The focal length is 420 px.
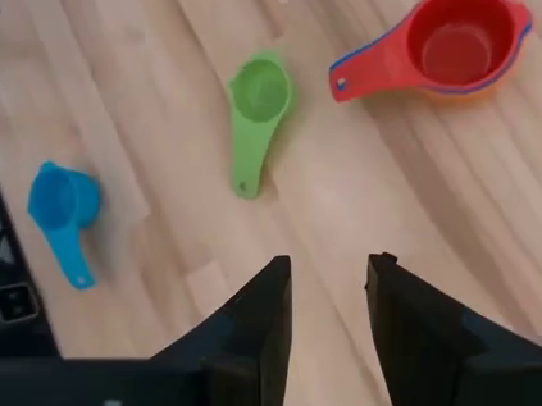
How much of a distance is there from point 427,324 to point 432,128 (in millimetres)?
313

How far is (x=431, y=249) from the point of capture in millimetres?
345

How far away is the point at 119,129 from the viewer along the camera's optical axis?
1.572ft

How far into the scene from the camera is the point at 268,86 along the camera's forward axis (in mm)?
391

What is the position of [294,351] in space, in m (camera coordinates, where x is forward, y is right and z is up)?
(0.391, 0.022, -0.140)

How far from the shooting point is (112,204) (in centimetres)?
48.1

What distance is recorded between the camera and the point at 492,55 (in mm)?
315

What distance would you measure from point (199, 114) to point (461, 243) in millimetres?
285

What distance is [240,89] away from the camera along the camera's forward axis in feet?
1.28

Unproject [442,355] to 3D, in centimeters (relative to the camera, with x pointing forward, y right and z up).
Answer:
(6.2, 2.7, -2.3)

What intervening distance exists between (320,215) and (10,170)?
1.364 ft

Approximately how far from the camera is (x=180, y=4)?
45.1cm

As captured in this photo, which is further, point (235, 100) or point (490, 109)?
point (235, 100)

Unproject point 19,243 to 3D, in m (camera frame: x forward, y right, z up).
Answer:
(0.537, -0.315, -0.051)

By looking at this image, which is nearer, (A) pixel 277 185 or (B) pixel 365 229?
(B) pixel 365 229

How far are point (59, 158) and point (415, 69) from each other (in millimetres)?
424

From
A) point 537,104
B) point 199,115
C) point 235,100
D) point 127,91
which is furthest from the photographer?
point 127,91

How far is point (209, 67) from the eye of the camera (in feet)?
1.43

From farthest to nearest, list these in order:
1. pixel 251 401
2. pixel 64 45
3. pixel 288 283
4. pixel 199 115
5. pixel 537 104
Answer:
pixel 64 45, pixel 199 115, pixel 537 104, pixel 288 283, pixel 251 401

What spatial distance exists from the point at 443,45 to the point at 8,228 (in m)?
0.54

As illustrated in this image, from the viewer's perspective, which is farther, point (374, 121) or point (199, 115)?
point (199, 115)

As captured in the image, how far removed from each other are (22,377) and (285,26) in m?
0.41

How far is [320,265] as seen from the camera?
383 mm
